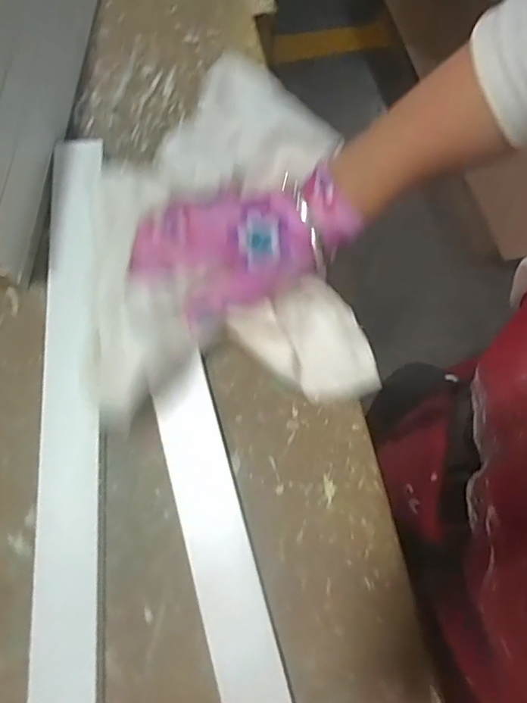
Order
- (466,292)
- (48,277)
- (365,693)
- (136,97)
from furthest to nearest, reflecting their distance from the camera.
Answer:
(466,292), (136,97), (48,277), (365,693)

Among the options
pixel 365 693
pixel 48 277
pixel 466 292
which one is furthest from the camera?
pixel 466 292

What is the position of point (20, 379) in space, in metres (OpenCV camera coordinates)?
(-0.181, 0.021, 0.387)

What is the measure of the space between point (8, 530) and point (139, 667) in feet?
0.407

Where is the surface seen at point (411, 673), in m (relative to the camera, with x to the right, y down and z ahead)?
(0.092, 0.201, 0.325)

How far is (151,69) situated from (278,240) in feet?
0.897

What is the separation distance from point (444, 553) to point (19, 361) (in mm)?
320

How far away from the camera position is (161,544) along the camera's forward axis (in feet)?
1.147

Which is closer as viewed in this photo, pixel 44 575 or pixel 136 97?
pixel 44 575

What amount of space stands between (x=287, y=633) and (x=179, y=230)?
0.888ft

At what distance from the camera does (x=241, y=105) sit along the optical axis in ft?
1.303

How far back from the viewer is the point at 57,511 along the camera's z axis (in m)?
0.341

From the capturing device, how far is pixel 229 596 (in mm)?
324

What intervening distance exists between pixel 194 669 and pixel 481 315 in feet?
4.364

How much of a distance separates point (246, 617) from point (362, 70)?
1.750 m

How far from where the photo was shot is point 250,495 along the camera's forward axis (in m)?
0.358

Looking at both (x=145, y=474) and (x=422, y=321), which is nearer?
(x=145, y=474)

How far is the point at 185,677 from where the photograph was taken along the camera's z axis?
32.3cm

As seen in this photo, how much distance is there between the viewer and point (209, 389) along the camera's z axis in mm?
368

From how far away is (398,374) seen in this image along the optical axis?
34.7 centimetres

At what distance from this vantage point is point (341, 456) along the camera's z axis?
0.370 metres

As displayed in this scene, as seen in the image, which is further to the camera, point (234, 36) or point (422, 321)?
point (422, 321)

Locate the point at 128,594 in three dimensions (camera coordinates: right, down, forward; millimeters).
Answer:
(-87, 157, 336)
